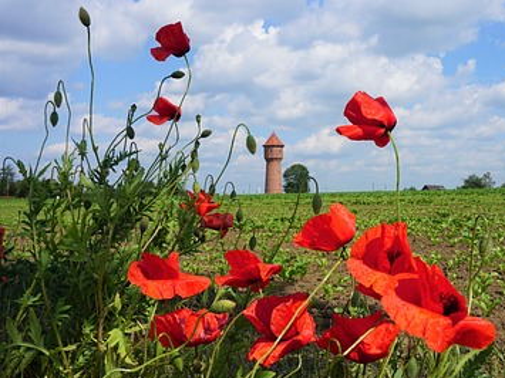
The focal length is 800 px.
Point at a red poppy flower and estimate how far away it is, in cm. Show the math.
Location: (436, 310)
Edges: (393, 283), (488, 346)
Apparent size = sqrt((488 - 393)**2 + (346 - 283)**2) = 114 px
Actual size ~ 7.7 cm
Depth = focal length * actual size / apparent size = 800 * 7.7 / 114 = 54.0 cm
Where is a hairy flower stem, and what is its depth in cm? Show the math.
Location: (399, 176)
Edges: (390, 132), (399, 220)
Apparent size = sqrt((399 - 390)**2 + (220 - 132)**2) = 88 px
Actual size ~ 6.8 cm
Depth = focal length * actual size / apparent size = 800 * 6.8 / 88 = 61.8 cm
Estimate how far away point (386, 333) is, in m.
0.59
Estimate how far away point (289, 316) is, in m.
0.61
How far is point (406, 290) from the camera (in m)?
0.56
